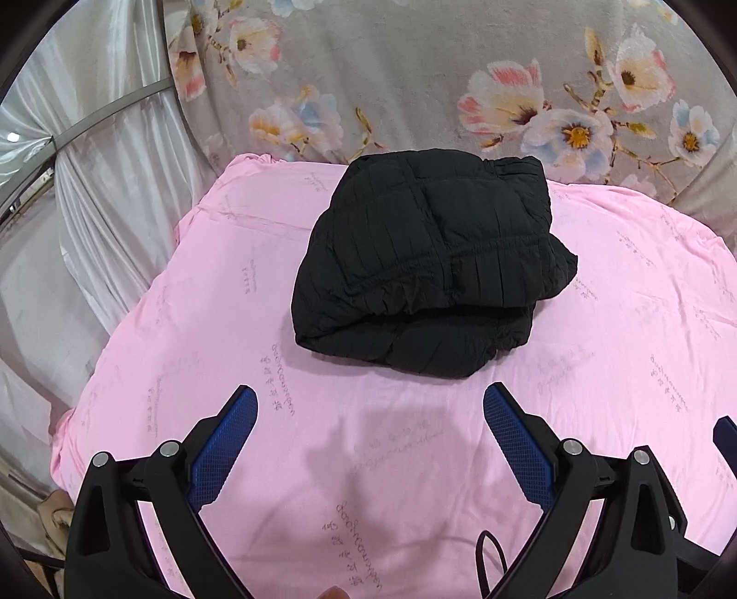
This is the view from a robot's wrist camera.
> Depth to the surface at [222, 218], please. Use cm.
55.8 centimeters
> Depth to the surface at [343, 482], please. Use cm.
24.9 centimeters
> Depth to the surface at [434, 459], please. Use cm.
25.1 centimeters
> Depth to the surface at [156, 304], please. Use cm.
47.2 centimeters
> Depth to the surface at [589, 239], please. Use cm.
38.7 centimeters
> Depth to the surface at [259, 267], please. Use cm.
49.0 centimeters
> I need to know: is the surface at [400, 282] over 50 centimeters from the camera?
no
